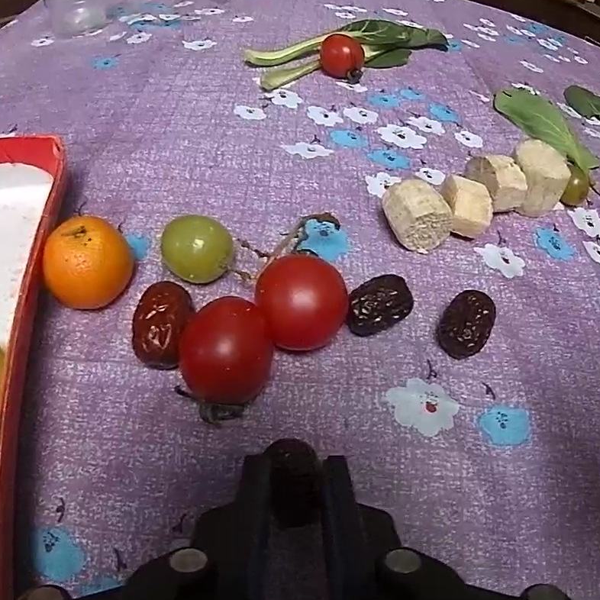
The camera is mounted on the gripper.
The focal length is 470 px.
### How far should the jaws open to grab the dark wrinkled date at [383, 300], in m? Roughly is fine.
It measures about 0.02 m.

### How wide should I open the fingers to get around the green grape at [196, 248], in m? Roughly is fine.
Around 0.03 m across.

